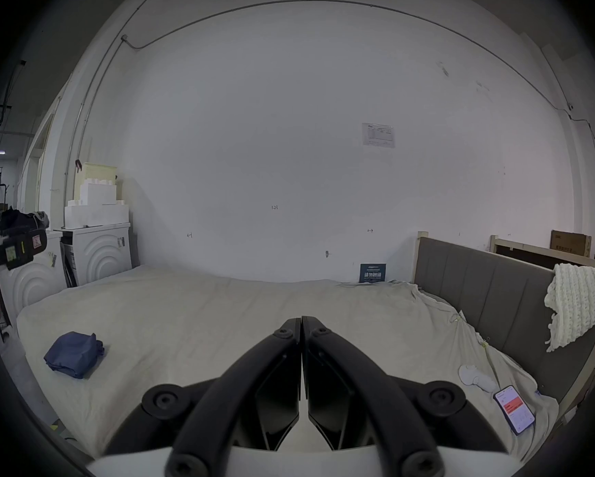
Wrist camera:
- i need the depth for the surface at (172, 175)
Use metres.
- From where the picture was taken, the surface at (172, 175) is about 1.244 metres away.
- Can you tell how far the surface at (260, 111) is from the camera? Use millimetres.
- The z-distance from the camera to the surface at (260, 111) is 1134 millimetres.
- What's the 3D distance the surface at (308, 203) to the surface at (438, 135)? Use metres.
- Measured point to point, the surface at (308, 203) and the surface at (438, 135) are 1.087 metres apart.
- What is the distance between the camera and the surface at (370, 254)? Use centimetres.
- In this image, the depth of the surface at (370, 254) is roughly 118.9 centimetres.
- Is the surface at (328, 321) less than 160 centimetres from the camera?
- yep
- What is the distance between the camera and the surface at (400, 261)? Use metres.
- The camera sees the surface at (400, 261) at a depth of 1.175 metres.
